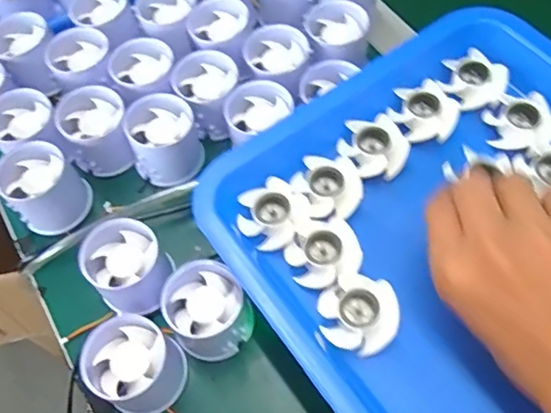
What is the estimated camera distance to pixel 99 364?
1.124ft

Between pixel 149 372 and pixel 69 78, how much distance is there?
0.833 feet

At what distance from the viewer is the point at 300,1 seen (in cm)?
48.5

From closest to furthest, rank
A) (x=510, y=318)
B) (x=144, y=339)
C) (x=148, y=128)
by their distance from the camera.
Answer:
(x=510, y=318)
(x=144, y=339)
(x=148, y=128)

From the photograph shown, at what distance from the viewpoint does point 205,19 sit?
471mm

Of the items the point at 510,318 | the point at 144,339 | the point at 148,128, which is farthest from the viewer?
the point at 148,128

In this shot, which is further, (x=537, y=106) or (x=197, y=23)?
(x=197, y=23)

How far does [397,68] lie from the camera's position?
0.371 metres

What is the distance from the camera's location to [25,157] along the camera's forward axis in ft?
1.363

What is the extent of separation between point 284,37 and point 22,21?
23.2 cm

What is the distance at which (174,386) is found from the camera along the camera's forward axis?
1.199 ft

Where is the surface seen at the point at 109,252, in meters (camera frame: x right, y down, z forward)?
(-0.115, 0.032, 0.379)

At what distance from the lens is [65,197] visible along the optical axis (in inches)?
17.60

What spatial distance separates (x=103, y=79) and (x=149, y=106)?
0.058 meters

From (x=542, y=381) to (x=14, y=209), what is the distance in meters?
0.377

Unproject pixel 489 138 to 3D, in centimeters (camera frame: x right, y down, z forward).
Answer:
(14.4, -4.6, 36.1)

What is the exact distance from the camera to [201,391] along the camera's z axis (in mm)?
368

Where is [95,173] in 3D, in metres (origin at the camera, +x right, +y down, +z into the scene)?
(-0.148, -0.027, 0.449)

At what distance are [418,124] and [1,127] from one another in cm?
33.0

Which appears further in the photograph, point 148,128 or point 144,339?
point 148,128

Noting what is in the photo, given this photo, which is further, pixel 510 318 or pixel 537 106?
pixel 537 106

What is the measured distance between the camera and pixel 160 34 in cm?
46.5

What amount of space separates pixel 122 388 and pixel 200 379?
2.32 inches
